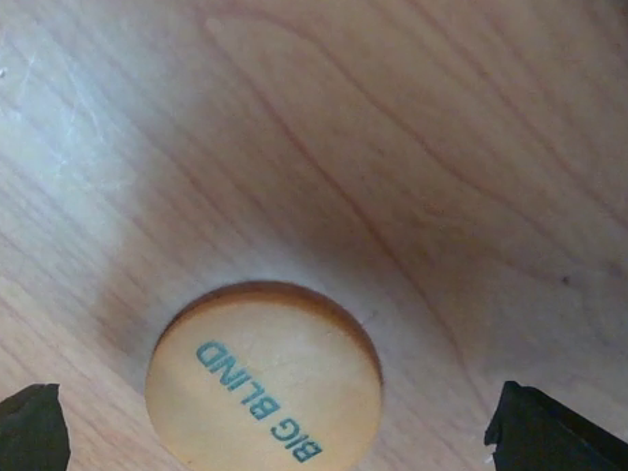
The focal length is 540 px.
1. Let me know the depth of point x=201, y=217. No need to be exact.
4 in
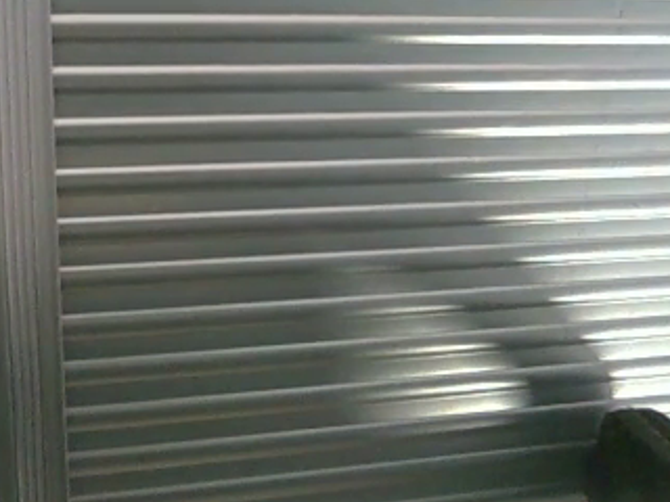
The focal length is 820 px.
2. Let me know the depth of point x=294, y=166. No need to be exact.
3 in
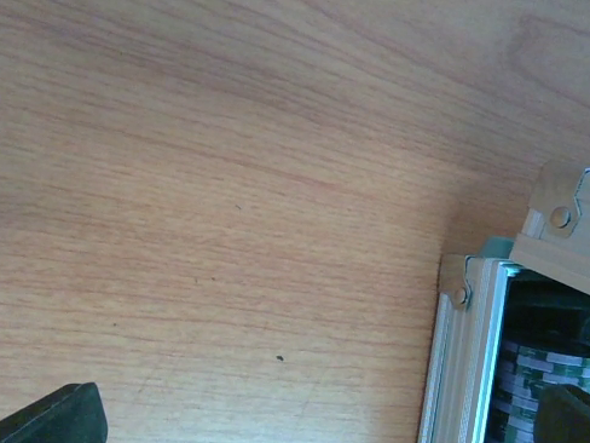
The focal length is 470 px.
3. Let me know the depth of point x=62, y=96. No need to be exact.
5 in
